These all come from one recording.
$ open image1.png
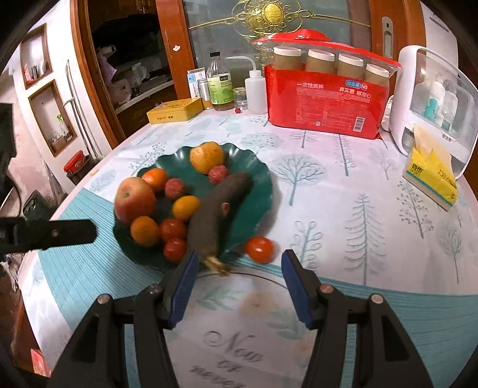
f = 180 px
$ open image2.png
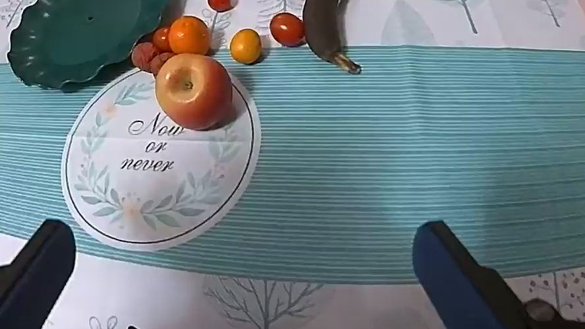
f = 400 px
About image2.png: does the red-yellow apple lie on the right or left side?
left

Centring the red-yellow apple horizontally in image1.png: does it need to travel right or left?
right

